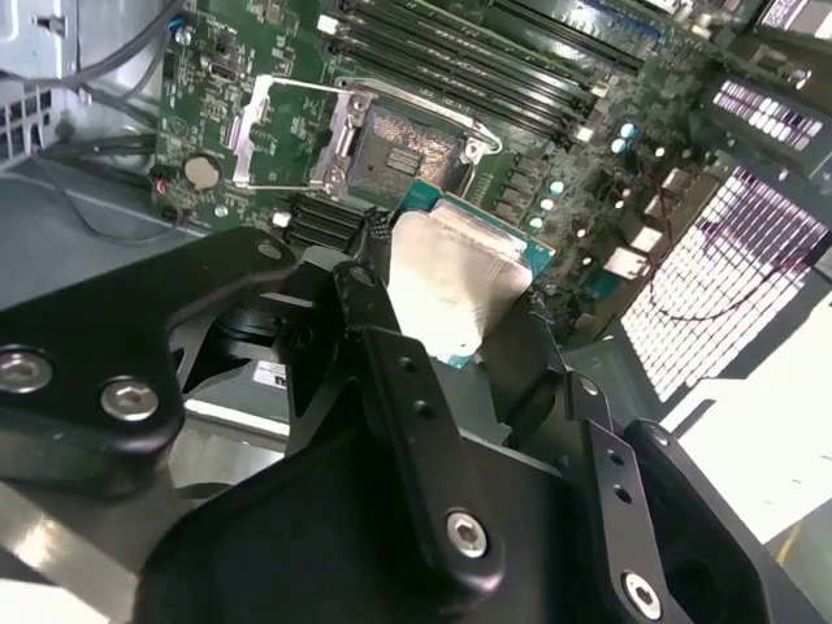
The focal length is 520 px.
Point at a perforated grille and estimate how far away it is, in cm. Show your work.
Pixel: (746, 247)
Opposite edges: (651, 379), (788, 201)
Apparent size = √((788 - 651)² + (379 - 201)²) = 225 px
Real size ≈ 11.0 cm
Distance from the camera = focal length · real size / apparent size = 520 · 11.0 / 225 = 25.4 cm
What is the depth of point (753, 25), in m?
0.248
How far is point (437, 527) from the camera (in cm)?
6.0
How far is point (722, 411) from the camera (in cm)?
24.2
